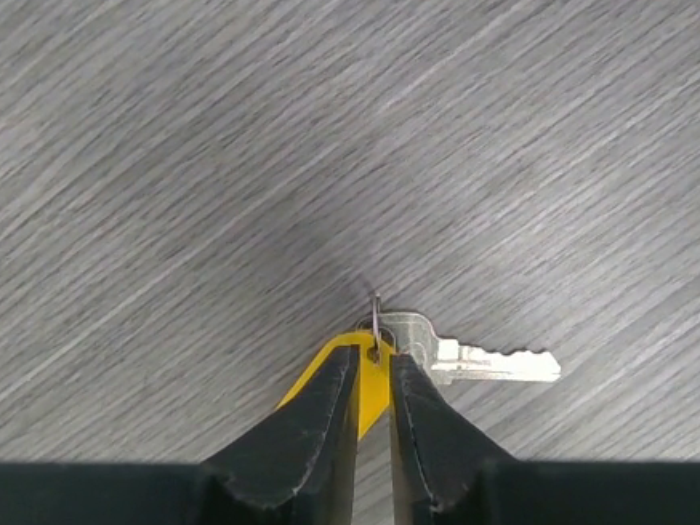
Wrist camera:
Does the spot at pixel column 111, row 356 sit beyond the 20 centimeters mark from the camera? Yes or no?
No
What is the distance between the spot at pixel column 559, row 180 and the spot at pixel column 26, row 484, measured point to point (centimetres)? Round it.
It comes to 14 centimeters.
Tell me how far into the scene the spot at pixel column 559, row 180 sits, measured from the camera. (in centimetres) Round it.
Approximately 15 centimeters.
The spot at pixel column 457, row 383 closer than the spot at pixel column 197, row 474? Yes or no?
No
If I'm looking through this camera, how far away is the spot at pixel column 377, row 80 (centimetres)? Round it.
Roughly 15 centimeters.
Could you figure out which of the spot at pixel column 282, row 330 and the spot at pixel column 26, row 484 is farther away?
The spot at pixel column 282, row 330 is further.
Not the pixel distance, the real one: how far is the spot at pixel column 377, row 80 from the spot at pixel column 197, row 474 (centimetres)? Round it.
Estimated: 12 centimeters.
